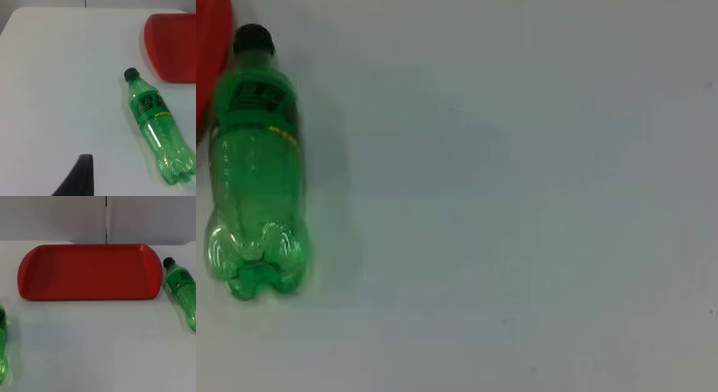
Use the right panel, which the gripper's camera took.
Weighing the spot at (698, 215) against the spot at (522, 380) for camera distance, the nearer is the spot at (522, 380).
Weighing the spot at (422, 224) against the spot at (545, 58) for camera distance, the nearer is the spot at (422, 224).
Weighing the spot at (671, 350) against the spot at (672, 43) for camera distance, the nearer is the spot at (671, 350).
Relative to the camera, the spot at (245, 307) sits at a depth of 46.6 cm.
